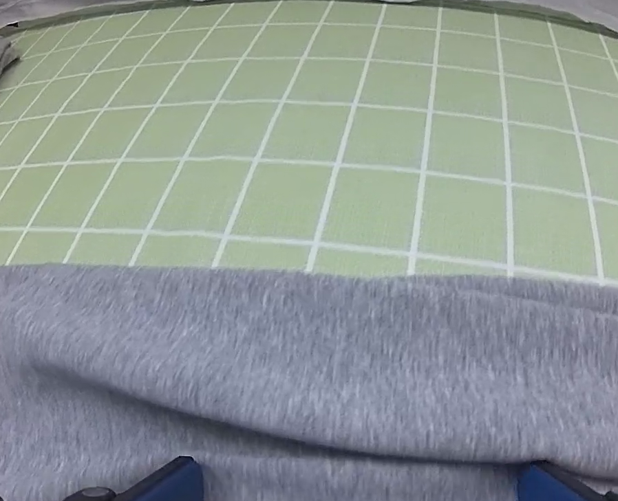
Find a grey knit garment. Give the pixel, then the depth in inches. (334, 365), 6 inches
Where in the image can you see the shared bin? I don't see any shared bin in this image.
